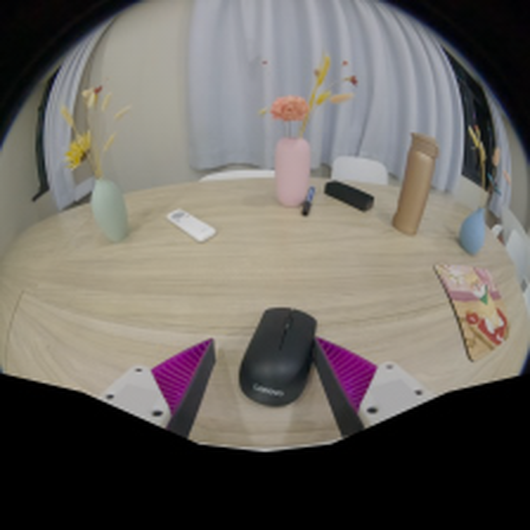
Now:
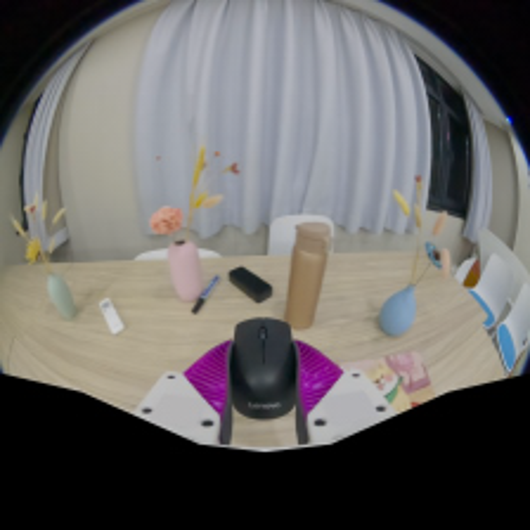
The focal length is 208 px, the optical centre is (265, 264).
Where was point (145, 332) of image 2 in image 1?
[248, 234]
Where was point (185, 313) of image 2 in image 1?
[293, 216]
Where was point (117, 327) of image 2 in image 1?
[204, 233]
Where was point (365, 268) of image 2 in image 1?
[431, 203]
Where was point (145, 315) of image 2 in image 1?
[241, 220]
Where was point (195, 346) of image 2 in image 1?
[321, 243]
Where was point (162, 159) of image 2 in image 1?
[219, 95]
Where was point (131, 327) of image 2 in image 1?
[225, 232]
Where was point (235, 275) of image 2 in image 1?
[331, 188]
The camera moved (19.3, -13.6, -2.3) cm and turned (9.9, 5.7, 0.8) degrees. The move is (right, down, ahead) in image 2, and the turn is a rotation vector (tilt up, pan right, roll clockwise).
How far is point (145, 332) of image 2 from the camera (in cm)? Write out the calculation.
Same point in image 1: (248, 234)
Lens distortion: too large to triangulate
Depth by eye ≈ 37.2 cm
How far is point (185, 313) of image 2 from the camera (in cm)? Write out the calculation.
Same point in image 1: (293, 216)
Lens distortion: too large to triangulate
Depth by eye ≈ 43.5 cm
